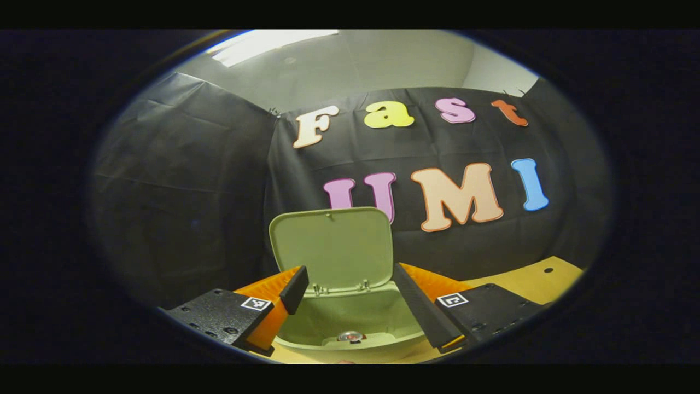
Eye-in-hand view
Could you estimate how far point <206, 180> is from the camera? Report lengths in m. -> Approx. 0.496 meters.
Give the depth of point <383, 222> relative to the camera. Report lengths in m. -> Approx. 0.271 meters.
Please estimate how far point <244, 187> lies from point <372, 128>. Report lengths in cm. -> Approx. 66.7 centimeters.
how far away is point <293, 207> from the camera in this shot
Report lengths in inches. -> Approx. 31.1 inches.
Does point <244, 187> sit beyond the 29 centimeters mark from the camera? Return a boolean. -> True
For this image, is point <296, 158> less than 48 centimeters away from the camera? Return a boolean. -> False
